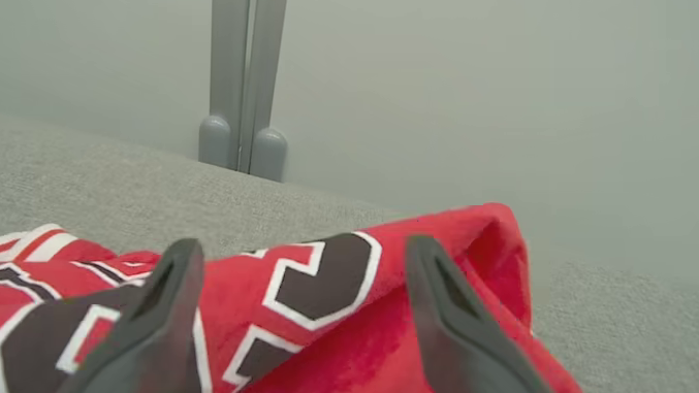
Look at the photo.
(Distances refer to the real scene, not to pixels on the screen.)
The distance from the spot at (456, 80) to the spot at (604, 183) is 196 mm.
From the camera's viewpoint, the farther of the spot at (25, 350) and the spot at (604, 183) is the spot at (604, 183).
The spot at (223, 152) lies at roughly 618 mm from the camera.
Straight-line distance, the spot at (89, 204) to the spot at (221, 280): 156 mm.
